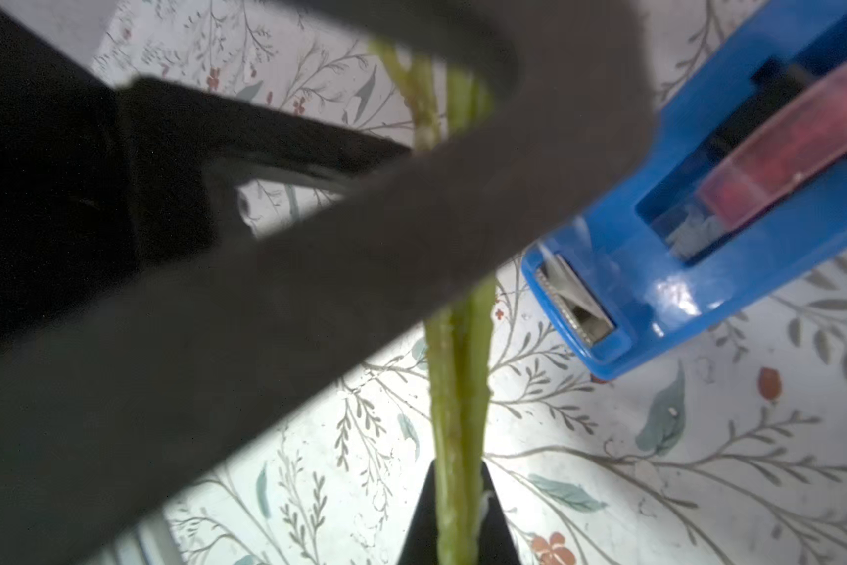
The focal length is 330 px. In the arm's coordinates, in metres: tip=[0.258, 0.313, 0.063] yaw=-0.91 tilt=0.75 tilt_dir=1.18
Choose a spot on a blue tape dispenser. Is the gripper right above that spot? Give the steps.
Blue tape dispenser: at (794, 155)
Where the gripper would land: (509, 440)
Offset right in the picture ≈ 0.079 m
Offset up in the picture ≈ 0.072 m
Picture right, in the arm's axes = (cos(yaw), sin(yaw)) = (cos(-0.91), sin(-0.91)) = (0.614, -0.790)
Picture up, in the arm's axes = (-sin(yaw), cos(yaw)) = (0.790, 0.614)
Move = offset right × picture right + offset up × picture up = 0.079 × (0.614, -0.790) + 0.072 × (0.790, 0.614) = (0.105, -0.018) m
Target = tip + move = (0.258, 0.313) + (0.105, -0.018) = (0.363, 0.295) m
Distance to move = √(0.105² + (-0.018)²) = 0.107 m
Lined up (within 0.02 m)? 0.107 ≥ 0.02, so no
